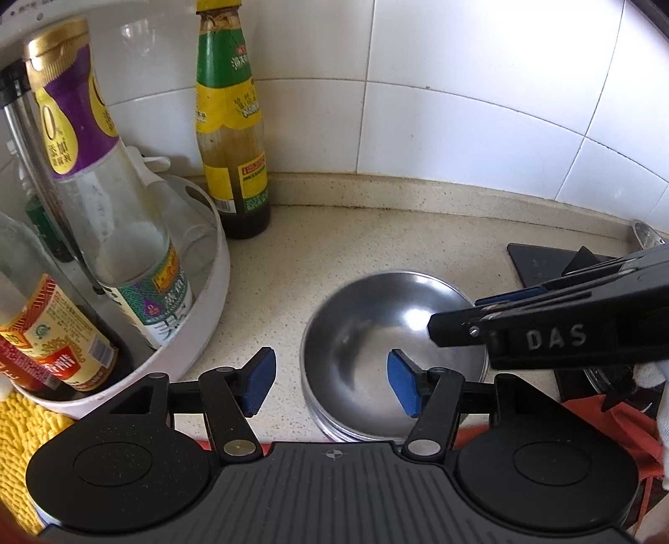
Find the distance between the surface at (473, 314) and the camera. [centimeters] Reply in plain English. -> The surface at (473, 314) appears at a camera distance of 11.7 cm.
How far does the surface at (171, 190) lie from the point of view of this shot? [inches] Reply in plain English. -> The camera sees the surface at (171, 190) at a depth of 11.4 in.
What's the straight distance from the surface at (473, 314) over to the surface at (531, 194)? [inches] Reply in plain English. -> Measured in 3D, the distance from the surface at (473, 314) to the surface at (531, 194) is 15.5 in.
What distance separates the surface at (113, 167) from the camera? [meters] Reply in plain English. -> The depth of the surface at (113, 167) is 0.122 m.
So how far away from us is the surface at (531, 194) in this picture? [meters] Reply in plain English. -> The surface at (531, 194) has a depth from the camera of 0.392 m.
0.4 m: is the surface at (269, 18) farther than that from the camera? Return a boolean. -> false
